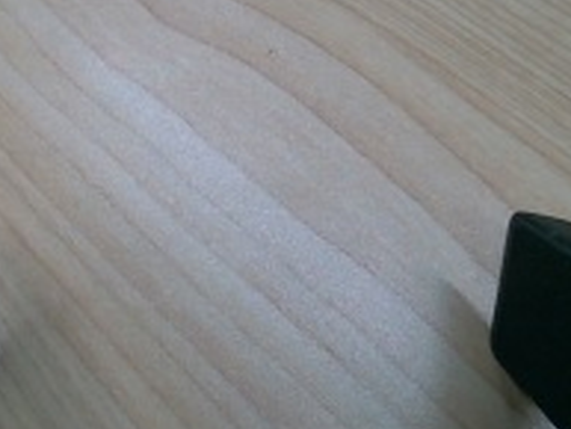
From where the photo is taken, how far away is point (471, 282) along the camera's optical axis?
0.114 metres

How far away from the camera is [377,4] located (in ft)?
0.466

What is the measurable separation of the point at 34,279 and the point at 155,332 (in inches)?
0.88

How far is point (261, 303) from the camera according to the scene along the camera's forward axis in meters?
0.107

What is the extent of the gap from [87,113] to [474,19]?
8.4 centimetres

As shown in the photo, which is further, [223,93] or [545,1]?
[545,1]

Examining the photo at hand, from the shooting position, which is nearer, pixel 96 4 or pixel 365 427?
pixel 365 427

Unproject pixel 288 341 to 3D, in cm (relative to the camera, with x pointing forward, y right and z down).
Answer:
(10.4, 0.0, 2.0)

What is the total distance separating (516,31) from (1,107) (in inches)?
4.22

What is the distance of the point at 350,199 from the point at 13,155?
0.062 metres

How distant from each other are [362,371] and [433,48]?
2.76 inches

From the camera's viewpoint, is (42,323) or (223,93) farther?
(223,93)

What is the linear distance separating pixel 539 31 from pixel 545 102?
0.063 feet

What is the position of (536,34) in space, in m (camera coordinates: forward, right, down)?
(0.143, 0.052, -0.038)

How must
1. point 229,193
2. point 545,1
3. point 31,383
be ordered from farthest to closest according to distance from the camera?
point 545,1 → point 229,193 → point 31,383

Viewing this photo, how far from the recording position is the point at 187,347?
0.101m

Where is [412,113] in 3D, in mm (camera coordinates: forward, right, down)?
(129, 24, -20)

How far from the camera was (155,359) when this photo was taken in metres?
0.100

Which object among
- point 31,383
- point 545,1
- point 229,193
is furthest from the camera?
point 545,1

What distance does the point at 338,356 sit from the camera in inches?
4.11

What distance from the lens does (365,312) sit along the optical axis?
109 mm

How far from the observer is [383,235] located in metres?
0.116

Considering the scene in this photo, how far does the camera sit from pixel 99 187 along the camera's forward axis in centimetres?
11.2
